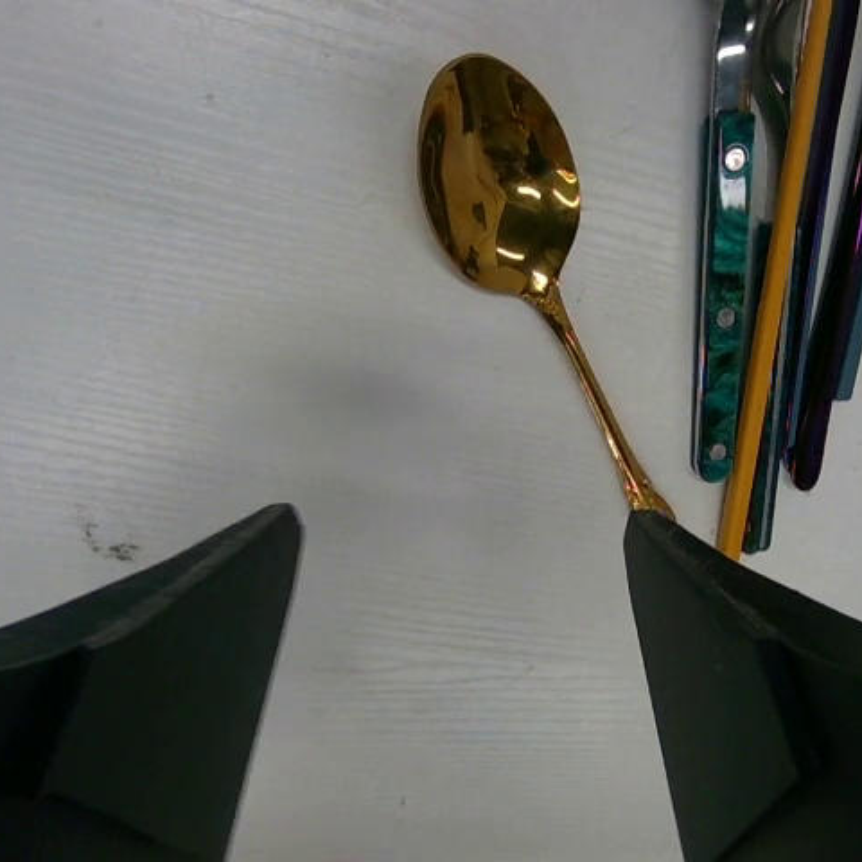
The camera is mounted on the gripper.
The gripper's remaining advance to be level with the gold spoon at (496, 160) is 78 mm.
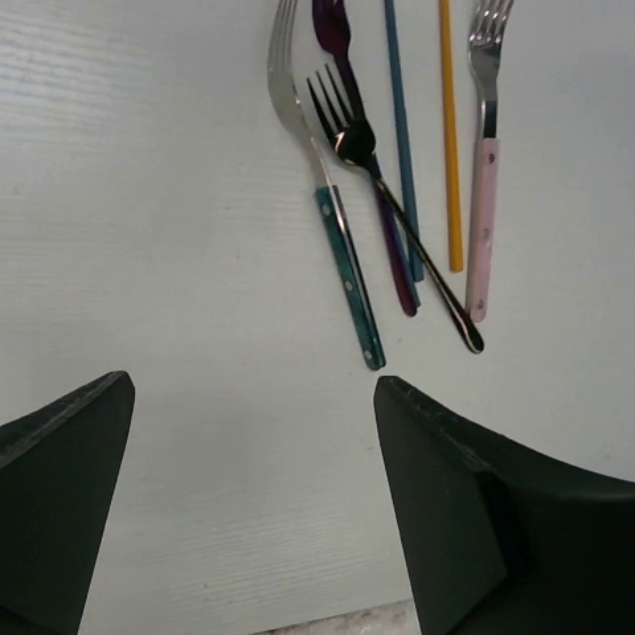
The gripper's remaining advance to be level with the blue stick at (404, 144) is 190 mm.
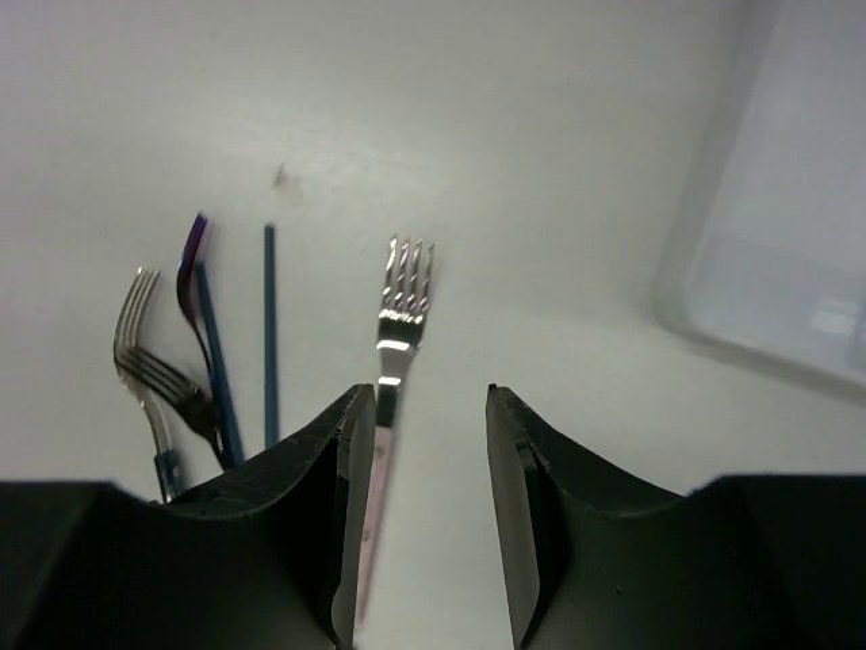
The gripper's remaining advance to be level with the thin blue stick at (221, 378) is 80 mm.
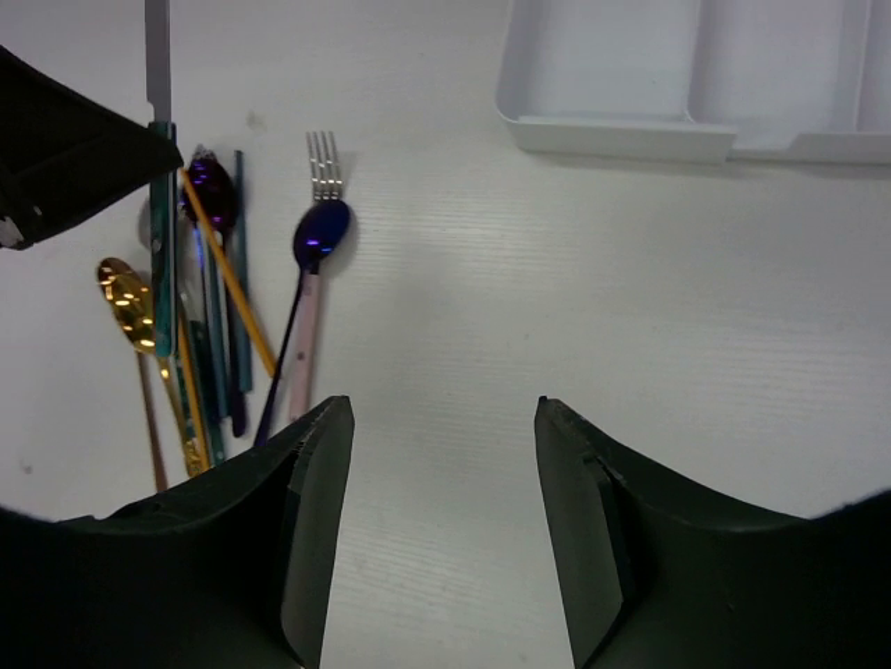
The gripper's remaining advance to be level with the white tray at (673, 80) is 246 mm.
